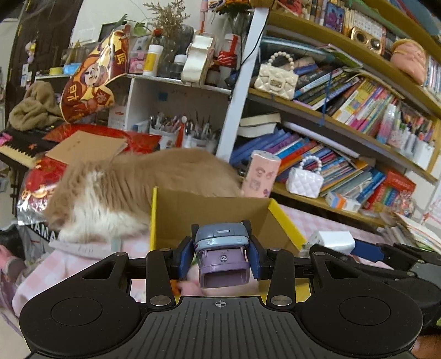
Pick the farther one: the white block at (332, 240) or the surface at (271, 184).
the surface at (271, 184)
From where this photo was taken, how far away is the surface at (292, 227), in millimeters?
roughly 331mm
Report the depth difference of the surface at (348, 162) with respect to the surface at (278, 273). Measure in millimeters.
roughly 577mm
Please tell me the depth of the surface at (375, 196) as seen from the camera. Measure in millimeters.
roughly 670mm
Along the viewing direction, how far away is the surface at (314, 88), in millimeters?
roughly 558mm
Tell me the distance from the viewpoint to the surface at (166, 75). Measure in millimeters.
roughly 650mm
